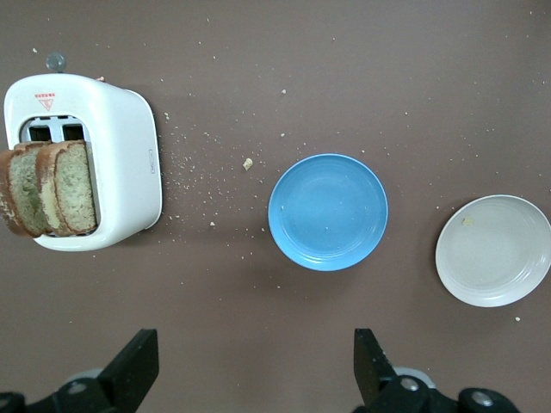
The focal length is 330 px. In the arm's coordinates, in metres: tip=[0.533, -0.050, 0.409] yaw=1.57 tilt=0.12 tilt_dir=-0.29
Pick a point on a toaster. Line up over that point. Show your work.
Toaster: at (52, 107)
Spot straight below the gripper: (280, 198)
Error right in the picture ≈ -0.267 m
Error up in the picture ≈ 0.141 m
Picture right, in the arm's axes = (cos(yaw), sin(yaw)) = (cos(1.57), sin(1.57)) = (0.001, 1.000)
Picture up, in the arm's axes = (-sin(yaw), cos(yaw)) = (-1.000, 0.001)
Move = error right × picture right + error up × picture up = -0.267 × (0.001, 1.000) + 0.141 × (-1.000, 0.001) = (-0.141, -0.267) m
New position = tip + move = (0.533, -0.050) + (-0.141, -0.267) = (0.392, -0.317) m
Length of the move = √((-0.141)² + (-0.267)²) = 0.302 m
Lined up to begin with (within 0.02 m)? 0.302 ≥ 0.02, so no
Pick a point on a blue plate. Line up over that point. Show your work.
Blue plate: at (328, 208)
Spot straight below the gripper: (280, 198)
Error right in the picture ≈ 0.080 m
Error up in the picture ≈ -0.020 m
Picture right, in the arm's axes = (cos(yaw), sin(yaw)) = (cos(1.57), sin(1.57)) = (0.001, 1.000)
Picture up, in the arm's axes = (-sin(yaw), cos(yaw)) = (-1.000, 0.001)
Move = error right × picture right + error up × picture up = 0.080 × (0.001, 1.000) + (-0.020) × (-1.000, 0.001) = (0.020, 0.080) m
New position = tip + move = (0.533, -0.050) + (0.020, 0.080) = (0.553, 0.030) m
Length of the move = √(0.020² + 0.080²) = 0.082 m
Lined up to begin with (within 0.02 m)? 0.082 ≥ 0.02, so no
